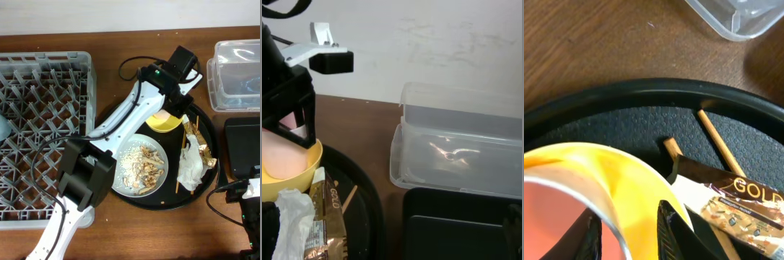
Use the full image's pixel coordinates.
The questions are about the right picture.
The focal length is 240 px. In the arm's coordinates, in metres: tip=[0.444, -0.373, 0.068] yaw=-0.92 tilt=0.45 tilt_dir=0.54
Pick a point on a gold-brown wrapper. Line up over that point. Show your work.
Gold-brown wrapper: at (761, 209)
Where the gripper would land: (625, 187)
Offset right in the picture ≈ 0.079 m
Offset up in the picture ≈ -0.012 m
Picture right, in the arm's axes = (cos(yaw), sin(yaw)) = (cos(-0.92), sin(-0.92)) = (0.606, -0.796)
Picture up, in the arm's axes = (-sin(yaw), cos(yaw)) = (0.796, 0.606)
Move = offset right × picture right + offset up × picture up = 0.079 × (0.606, -0.796) + (-0.012) × (0.796, 0.606) = (0.038, -0.070) m
Target = tip + move = (0.444, -0.373) + (0.038, -0.070) = (0.482, -0.443) m
Length of the move = √(0.038² + (-0.070)²) = 0.080 m
Lined up to begin with (within 0.02 m)? 0.080 ≥ 0.02, so no
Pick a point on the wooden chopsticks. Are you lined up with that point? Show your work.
Wooden chopsticks: at (722, 147)
Where the gripper would land: (625, 187)
Offset right in the picture ≈ 0.068 m
Offset up in the picture ≈ 0.022 m
Picture right, in the arm's axes = (cos(yaw), sin(yaw)) = (cos(-0.92), sin(-0.92)) = (0.606, -0.796)
Picture up, in the arm's axes = (-sin(yaw), cos(yaw)) = (0.796, 0.606)
Move = offset right × picture right + offset up × picture up = 0.068 × (0.606, -0.796) + 0.022 × (0.796, 0.606) = (0.059, -0.041) m
Target = tip + move = (0.444, -0.373) + (0.059, -0.041) = (0.503, -0.414) m
Length of the move = √(0.059² + (-0.041)²) = 0.072 m
Lined up (within 0.02 m)? 0.072 ≥ 0.02, so no
